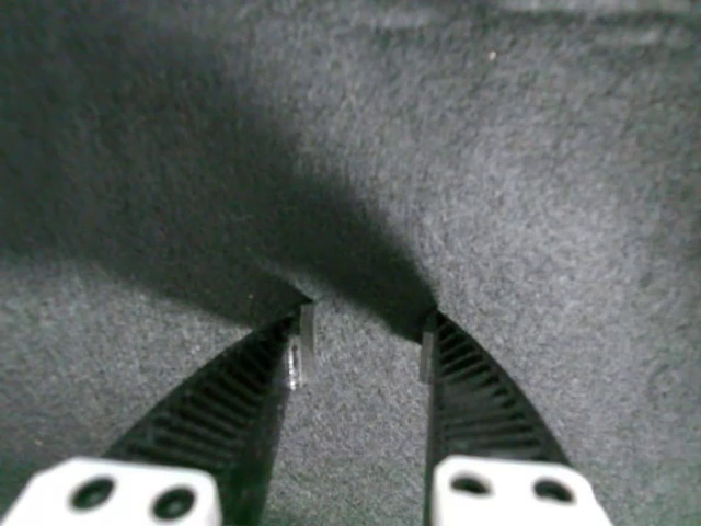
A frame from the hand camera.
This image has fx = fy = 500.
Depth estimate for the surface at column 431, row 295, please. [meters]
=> 0.116
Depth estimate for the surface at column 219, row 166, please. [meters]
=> 0.100
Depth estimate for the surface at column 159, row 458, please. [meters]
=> 0.079
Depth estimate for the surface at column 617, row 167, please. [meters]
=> 0.102
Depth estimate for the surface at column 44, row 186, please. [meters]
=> 0.103
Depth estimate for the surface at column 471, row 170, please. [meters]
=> 0.102
